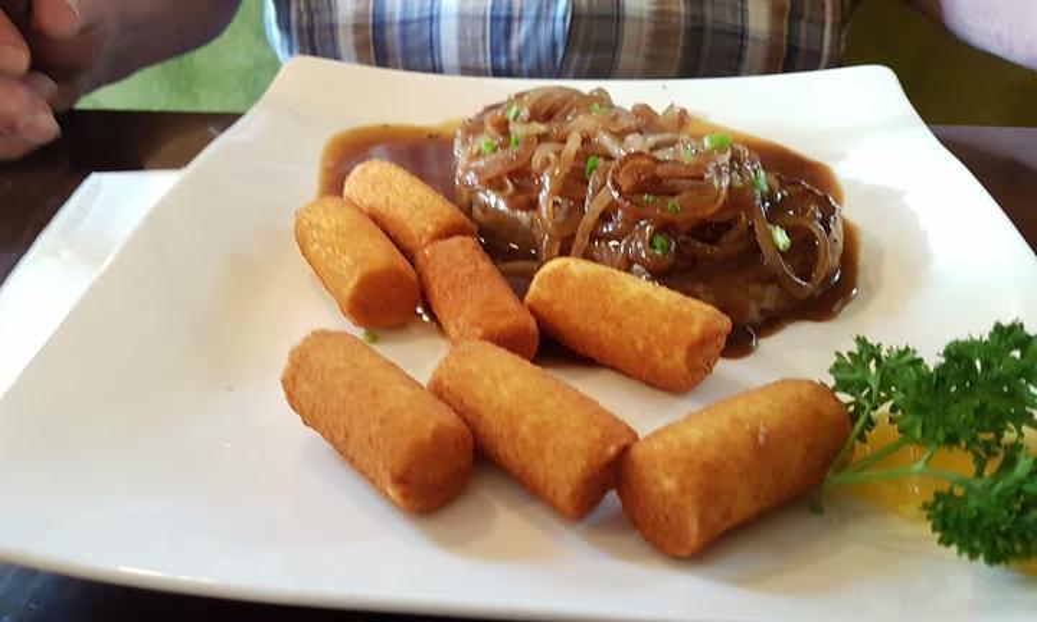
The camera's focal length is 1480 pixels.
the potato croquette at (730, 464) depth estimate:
383 mm.
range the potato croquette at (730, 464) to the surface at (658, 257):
124 mm.
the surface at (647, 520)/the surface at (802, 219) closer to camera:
The surface at (647, 520).
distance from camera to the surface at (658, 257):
492 mm.
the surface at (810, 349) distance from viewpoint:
474 mm.
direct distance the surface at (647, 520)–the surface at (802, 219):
160 mm.
